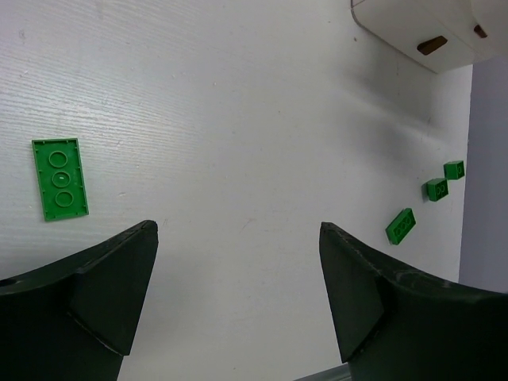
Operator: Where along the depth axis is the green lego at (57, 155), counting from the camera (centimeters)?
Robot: about 24.9 cm
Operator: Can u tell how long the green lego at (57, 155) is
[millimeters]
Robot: about 63 mm
